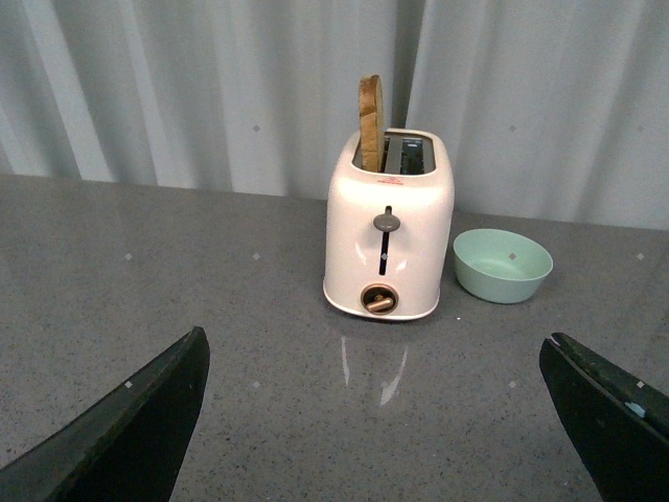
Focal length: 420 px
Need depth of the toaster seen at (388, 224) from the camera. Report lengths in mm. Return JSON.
{"answer_mm": 365}

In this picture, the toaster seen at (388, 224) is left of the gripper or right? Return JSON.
{"answer": "right"}

